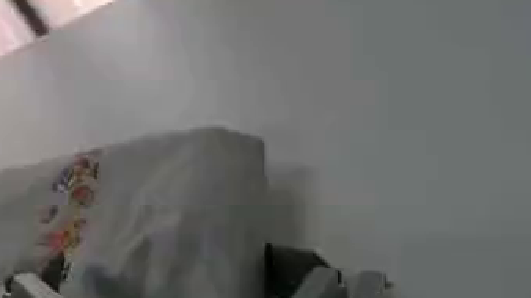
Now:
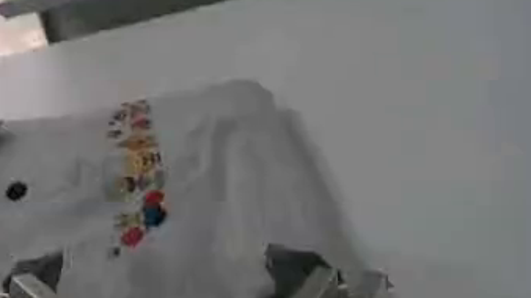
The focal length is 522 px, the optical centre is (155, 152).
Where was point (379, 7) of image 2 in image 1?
out of view
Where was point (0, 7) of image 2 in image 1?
out of view
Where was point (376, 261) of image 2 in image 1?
out of view
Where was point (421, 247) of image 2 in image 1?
out of view
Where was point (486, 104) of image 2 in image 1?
out of view
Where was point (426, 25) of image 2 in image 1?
out of view
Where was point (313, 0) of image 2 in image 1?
out of view
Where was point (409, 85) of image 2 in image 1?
out of view
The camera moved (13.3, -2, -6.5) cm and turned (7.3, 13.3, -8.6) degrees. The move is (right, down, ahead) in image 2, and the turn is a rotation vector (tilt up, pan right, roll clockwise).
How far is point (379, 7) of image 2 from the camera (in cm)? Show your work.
Match in image 1: out of view, so can't triangulate
Depth by eye ≈ 47.7 cm
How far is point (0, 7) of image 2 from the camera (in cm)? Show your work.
Match in image 1: out of view, so can't triangulate
Depth by eye ≈ 114.7 cm
